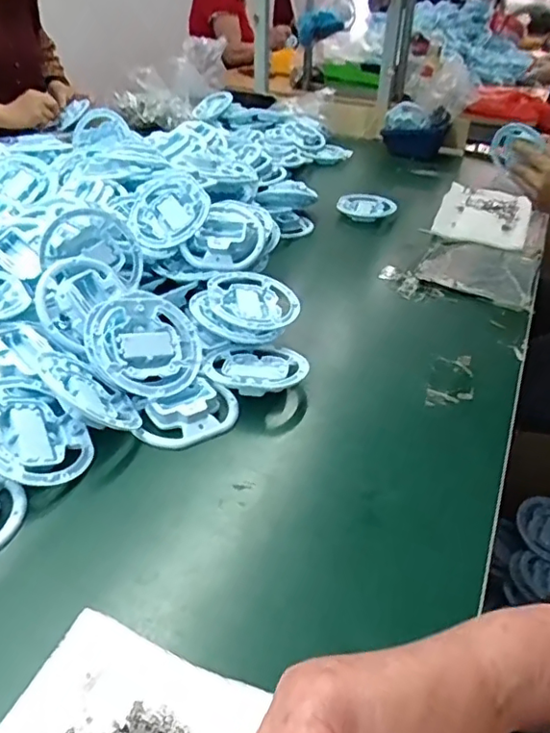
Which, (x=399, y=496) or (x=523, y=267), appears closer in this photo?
(x=399, y=496)

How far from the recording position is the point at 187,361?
0.581m

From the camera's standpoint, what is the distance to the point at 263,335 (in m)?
0.619

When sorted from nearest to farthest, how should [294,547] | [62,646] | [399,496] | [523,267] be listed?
[62,646]
[294,547]
[399,496]
[523,267]

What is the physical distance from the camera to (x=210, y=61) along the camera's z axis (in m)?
1.585

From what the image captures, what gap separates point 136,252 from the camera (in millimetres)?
652

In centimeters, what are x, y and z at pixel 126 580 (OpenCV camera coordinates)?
(-10.3, 14.9, 40.2)

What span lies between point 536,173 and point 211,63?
3.665ft

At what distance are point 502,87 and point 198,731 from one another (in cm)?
163.4

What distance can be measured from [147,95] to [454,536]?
1414 mm

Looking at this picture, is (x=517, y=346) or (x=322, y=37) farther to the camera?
(x=322, y=37)

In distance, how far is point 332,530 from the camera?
1.450 feet

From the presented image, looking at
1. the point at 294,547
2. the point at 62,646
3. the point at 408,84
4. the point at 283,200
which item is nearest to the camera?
the point at 62,646

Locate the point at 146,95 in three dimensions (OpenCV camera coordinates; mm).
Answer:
(-331, -698, 1491)

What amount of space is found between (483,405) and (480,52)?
5.137 ft

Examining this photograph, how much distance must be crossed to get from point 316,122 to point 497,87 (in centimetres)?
52.6

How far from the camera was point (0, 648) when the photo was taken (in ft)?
1.210

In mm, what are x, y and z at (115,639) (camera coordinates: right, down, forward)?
(-98, 169, 358)

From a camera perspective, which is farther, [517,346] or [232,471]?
[517,346]

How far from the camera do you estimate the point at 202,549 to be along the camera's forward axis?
0.426 metres

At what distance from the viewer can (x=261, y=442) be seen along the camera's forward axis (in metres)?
0.542

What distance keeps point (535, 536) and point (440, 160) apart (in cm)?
77.9

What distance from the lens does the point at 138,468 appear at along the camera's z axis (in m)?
0.503
